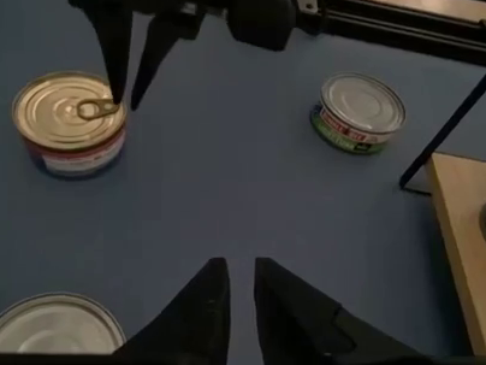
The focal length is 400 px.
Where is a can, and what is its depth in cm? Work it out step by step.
Position in the image: (67, 115)
Edge pixels: (50, 73), (96, 173)
Span in pixels = √((96 − 50)² + (173 − 73)²) = 110 px
Real span ≈ 8.9 cm
Distance = focal length × real span / span in pixels = 400 × 8.9 / 110 = 32.4 cm
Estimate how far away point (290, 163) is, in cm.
36.5
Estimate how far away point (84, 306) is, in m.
0.232
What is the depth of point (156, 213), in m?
0.314
